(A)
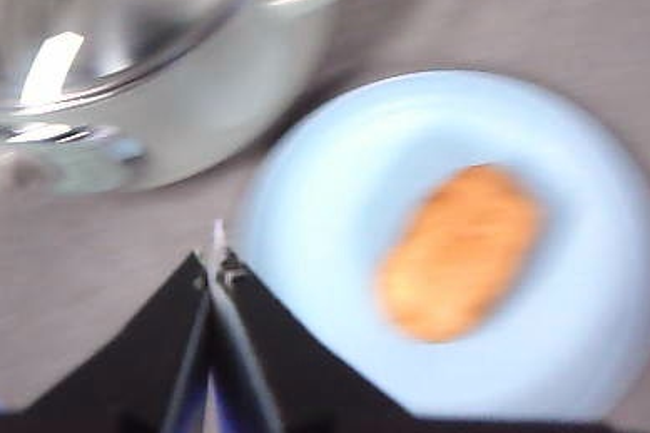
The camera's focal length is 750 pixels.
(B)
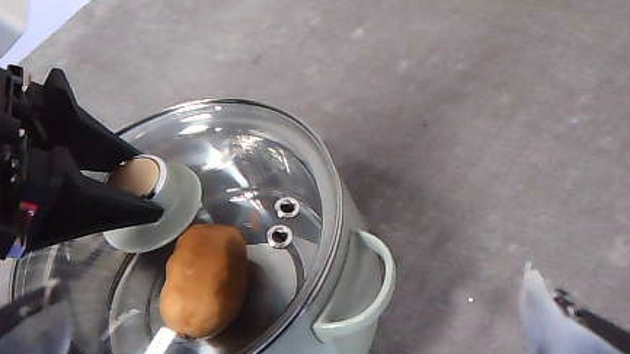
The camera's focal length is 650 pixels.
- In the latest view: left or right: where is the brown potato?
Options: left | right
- left
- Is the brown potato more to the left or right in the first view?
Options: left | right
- right
